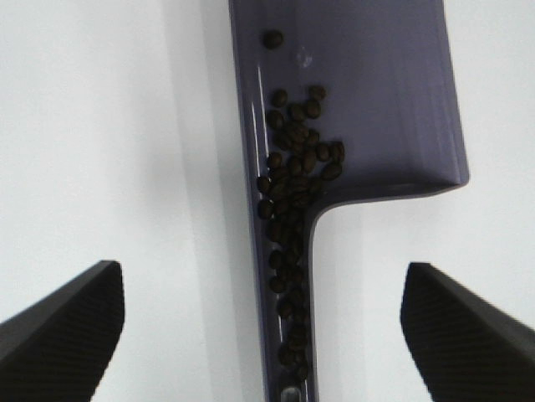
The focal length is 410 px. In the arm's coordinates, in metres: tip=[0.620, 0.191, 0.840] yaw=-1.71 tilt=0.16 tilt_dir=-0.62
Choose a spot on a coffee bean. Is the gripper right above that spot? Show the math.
Coffee bean: at (292, 179)
Spot straight below the gripper: (246, 188)
Gap right in the picture ~ 0.027 m
Gap up in the picture ~ 0.006 m
Picture right, in the arm's axes = (cos(yaw), sin(yaw)) = (cos(-1.71), sin(-1.71)) = (-0.139, -0.990)
Picture up, in the arm's axes = (-sin(yaw), cos(yaw)) = (0.990, -0.139)
Move = gap right * picture right + gap up * picture up = 0.027 * (-0.139, -0.990) + 0.006 * (0.990, -0.139) = (0.002, -0.028) m
Goal = tip + move = (0.620, 0.191) + (0.002, -0.028) = (0.622, 0.163) m
Distance to move = sqrt(0.002**2 + (-0.028)**2) = 0.028 m
Lined up (within 0.02 m)? 0.028 >= 0.02, so no
